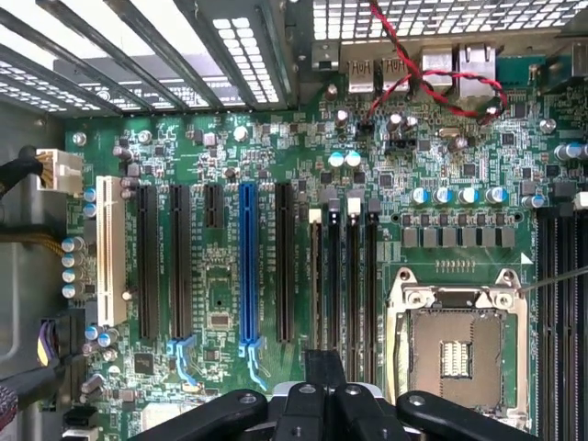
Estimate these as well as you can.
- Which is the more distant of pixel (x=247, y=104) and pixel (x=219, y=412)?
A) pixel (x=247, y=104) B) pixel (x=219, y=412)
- A
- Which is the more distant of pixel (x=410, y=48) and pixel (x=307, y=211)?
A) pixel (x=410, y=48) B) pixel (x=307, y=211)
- B
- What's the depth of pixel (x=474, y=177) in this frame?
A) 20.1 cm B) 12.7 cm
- A
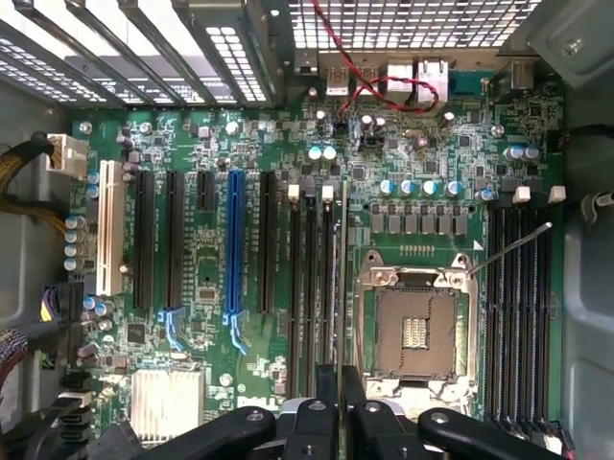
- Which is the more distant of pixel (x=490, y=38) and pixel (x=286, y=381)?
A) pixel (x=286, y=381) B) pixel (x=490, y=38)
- A
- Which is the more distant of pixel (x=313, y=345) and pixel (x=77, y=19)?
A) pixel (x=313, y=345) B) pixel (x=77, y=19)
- A
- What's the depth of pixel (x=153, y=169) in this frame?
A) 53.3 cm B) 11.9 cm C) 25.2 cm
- C
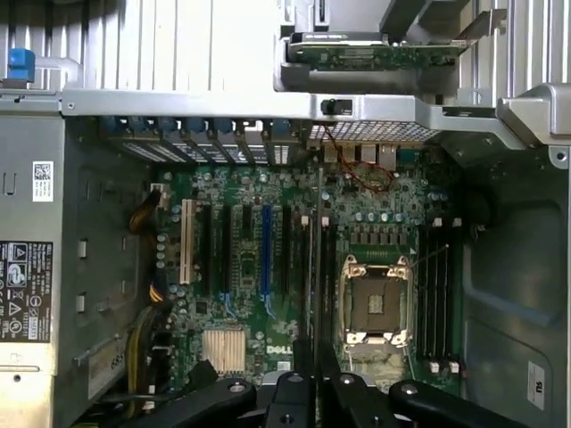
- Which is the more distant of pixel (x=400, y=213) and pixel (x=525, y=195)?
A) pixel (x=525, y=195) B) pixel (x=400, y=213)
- B
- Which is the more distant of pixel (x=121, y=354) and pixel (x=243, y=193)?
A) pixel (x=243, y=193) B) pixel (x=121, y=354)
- A
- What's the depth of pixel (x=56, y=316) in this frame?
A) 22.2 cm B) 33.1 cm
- A
